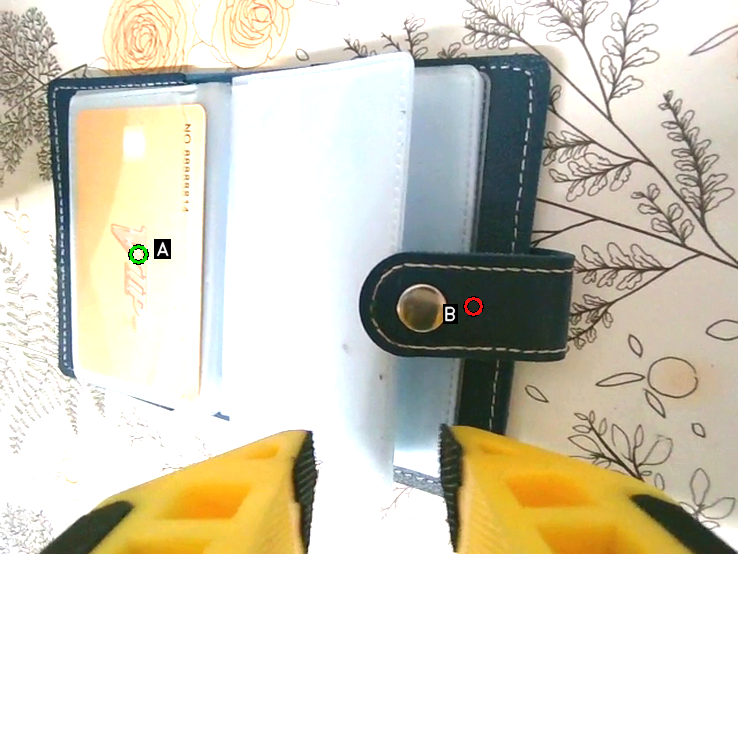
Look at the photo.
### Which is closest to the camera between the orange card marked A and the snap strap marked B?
the snap strap

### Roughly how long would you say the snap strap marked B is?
about 39 millimeters

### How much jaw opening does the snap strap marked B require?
about 20 millimeters

